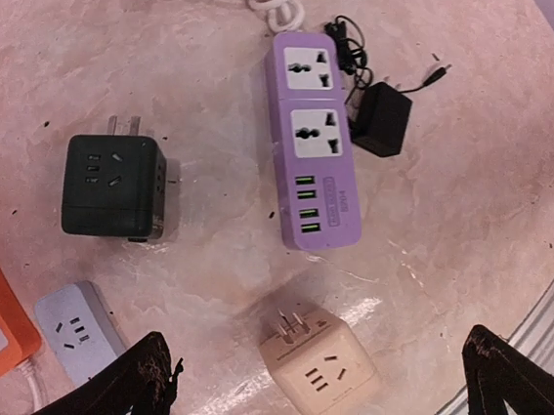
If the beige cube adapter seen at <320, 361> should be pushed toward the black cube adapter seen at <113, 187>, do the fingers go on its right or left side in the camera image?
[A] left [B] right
B
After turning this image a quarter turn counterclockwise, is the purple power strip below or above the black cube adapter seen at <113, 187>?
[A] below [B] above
B
